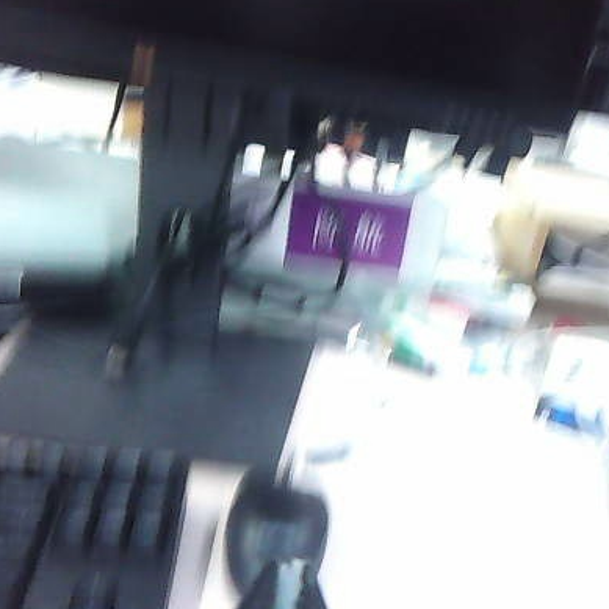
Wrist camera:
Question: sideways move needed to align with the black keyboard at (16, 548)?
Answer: Left by 6.6 inches.

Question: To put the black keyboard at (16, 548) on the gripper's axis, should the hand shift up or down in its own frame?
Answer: Down.

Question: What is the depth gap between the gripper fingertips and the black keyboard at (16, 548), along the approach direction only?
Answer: About 7.4 inches.

